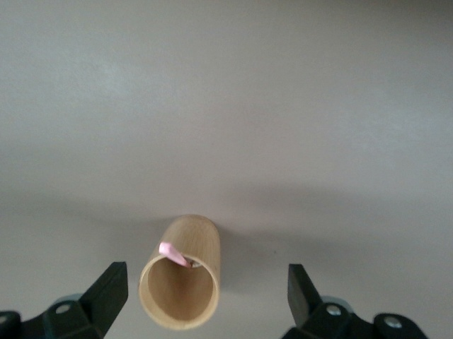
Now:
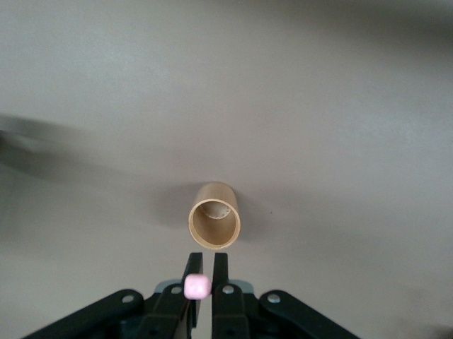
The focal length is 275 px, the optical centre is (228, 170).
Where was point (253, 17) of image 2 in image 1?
out of view
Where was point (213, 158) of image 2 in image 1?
[185, 182]
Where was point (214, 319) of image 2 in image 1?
on the gripper
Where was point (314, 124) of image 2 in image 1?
[326, 125]
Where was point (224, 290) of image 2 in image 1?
on the gripper
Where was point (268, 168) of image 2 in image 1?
[265, 191]
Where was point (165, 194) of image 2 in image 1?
[123, 236]
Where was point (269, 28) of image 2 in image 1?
out of view
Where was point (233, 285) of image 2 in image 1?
on the gripper
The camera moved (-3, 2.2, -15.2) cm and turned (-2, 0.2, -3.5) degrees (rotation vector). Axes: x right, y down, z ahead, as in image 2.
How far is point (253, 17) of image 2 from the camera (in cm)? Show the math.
Same point in image 1: out of view, so can't triangulate
Depth ≈ 47.3 cm
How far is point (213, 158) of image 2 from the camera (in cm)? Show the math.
Same point in image 1: (185, 182)
Lens distortion: small
Without the rotation = (185, 182) rotated by (2, -0.2, 3.5) degrees = (184, 170)
Shift in x = 184 - 213 = -29 px
Pixels from centre = 184 - 228 = -44 px
Depth = (focal length × move right - pixels from centre × move ahead) / shift = (275 × (-3) - (-44) × (-15.2)) / (-29) = (-825 - 668.8) / (-29) = -1493.8 / (-29) = 51.5 cm
